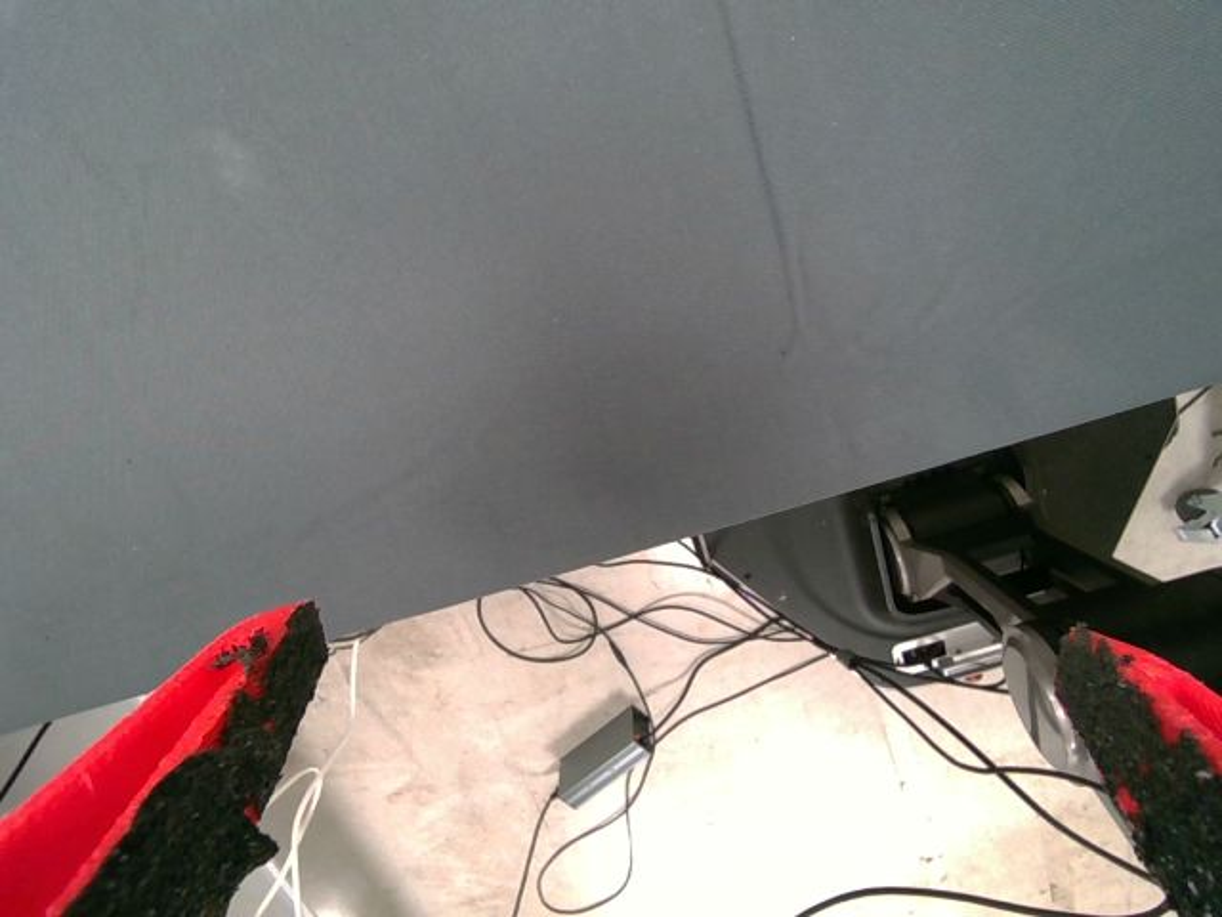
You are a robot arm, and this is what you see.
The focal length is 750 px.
Question: Estimate the small grey box's real width, not how big it looks in the image.
Answer: 0.1m

Question: Tell me how far into the scene the small grey box sits, measured from the camera.
Answer: 1.6m

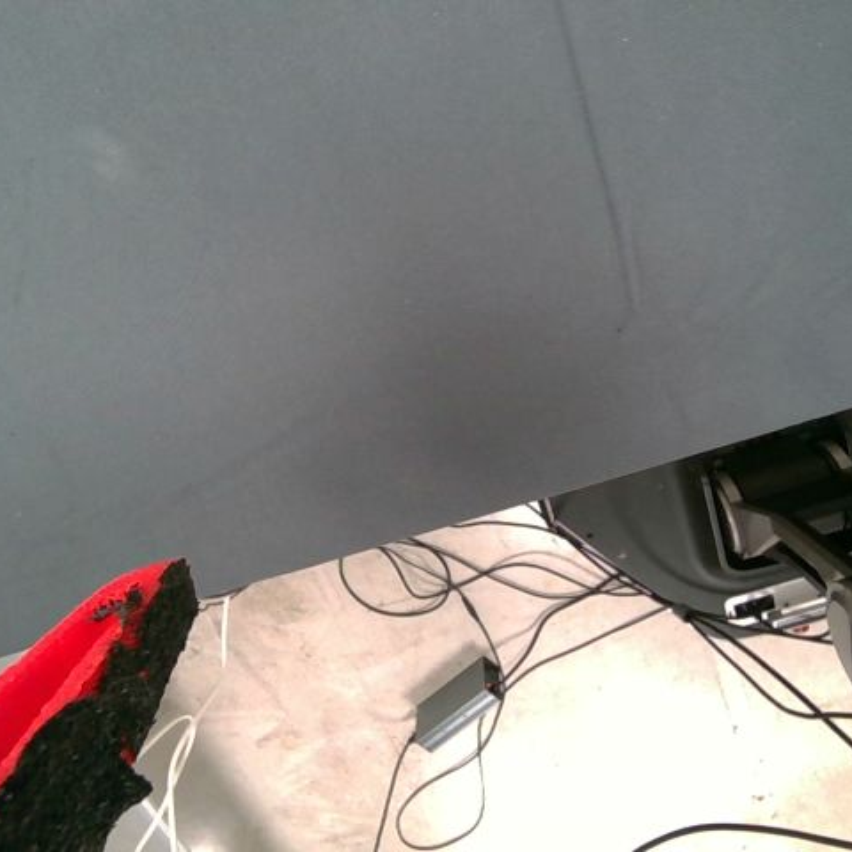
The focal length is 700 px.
Question: Tell me how far into the scene the small grey box sits, measured from the camera.
Answer: 1.6m

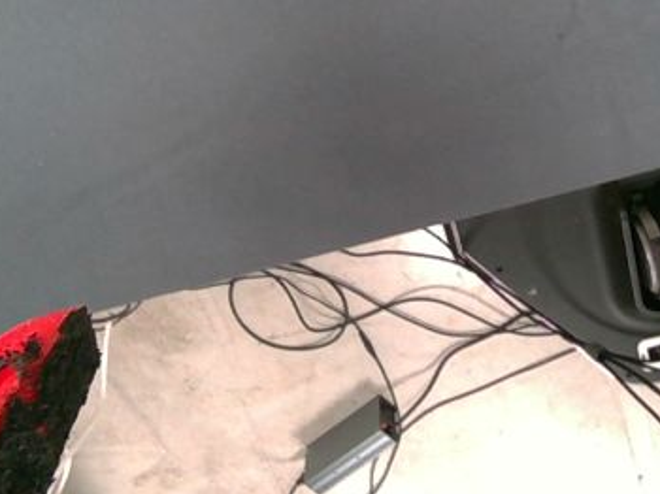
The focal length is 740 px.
Question: Tell me how far into the scene the small grey box sits, measured from the camera.
Answer: 1.6m

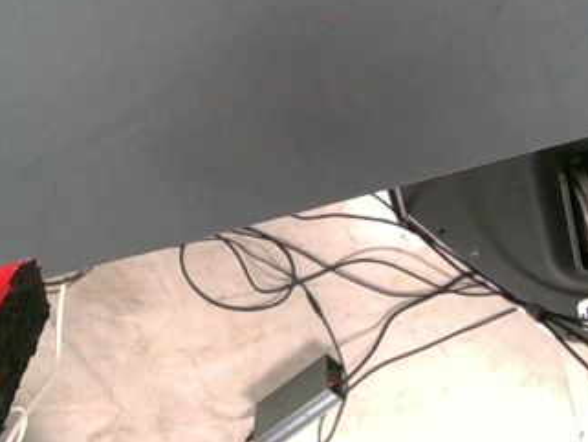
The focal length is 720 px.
Question: Tell me how far into the scene the small grey box sits, measured from the camera.
Answer: 1.6m

